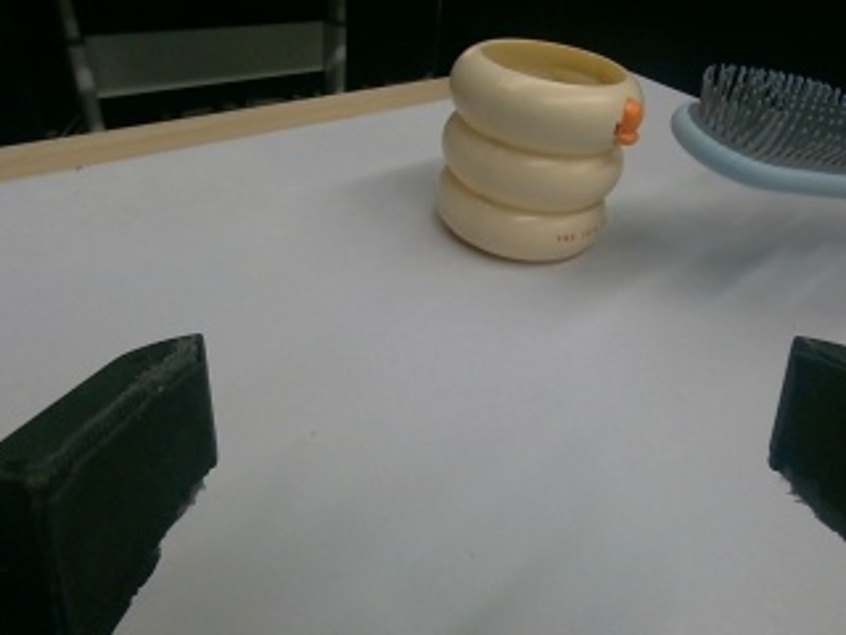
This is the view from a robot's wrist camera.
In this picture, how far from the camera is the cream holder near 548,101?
10.7 inches
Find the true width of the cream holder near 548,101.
3.8 inches
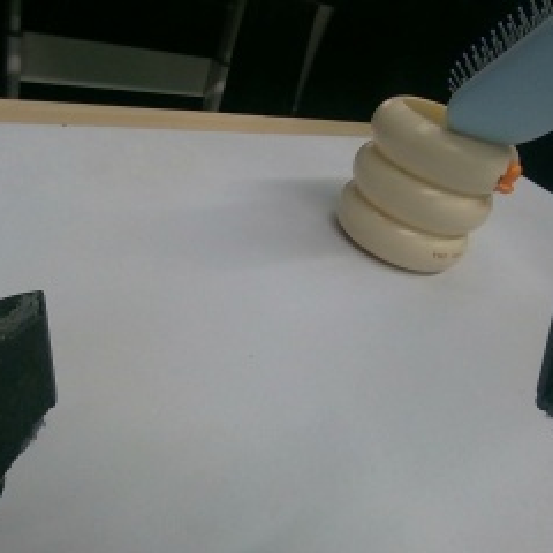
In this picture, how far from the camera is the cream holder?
12.9 inches
